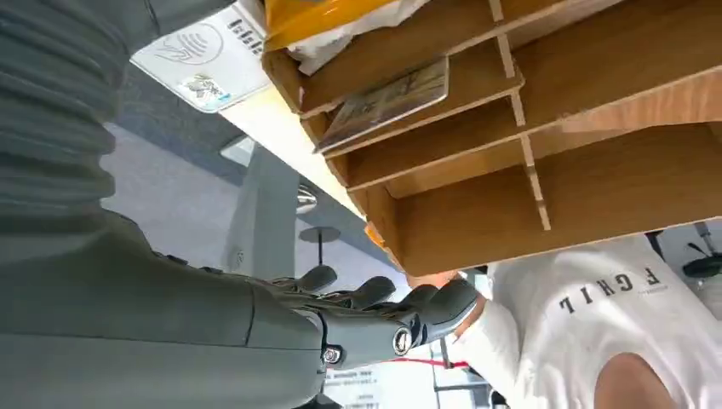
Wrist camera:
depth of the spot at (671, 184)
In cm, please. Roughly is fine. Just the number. 20
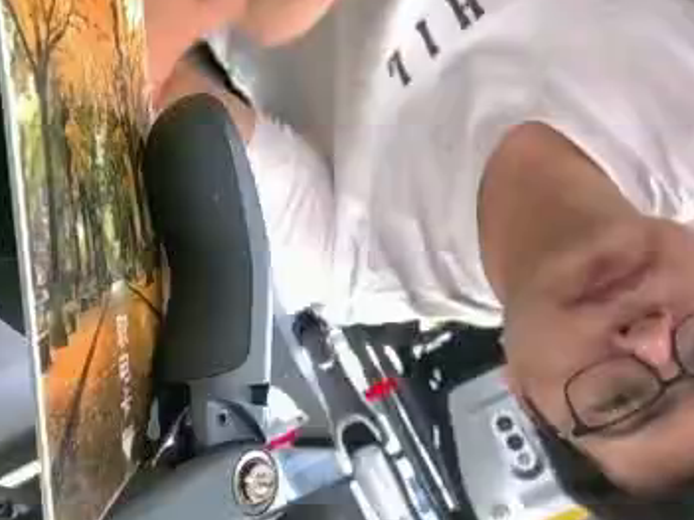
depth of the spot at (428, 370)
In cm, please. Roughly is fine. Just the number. 186
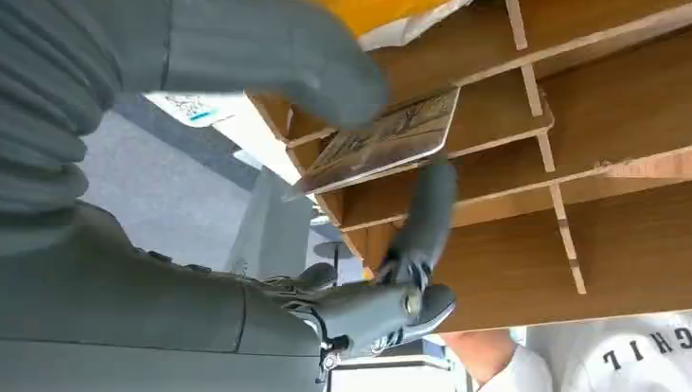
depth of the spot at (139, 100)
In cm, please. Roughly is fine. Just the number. 138
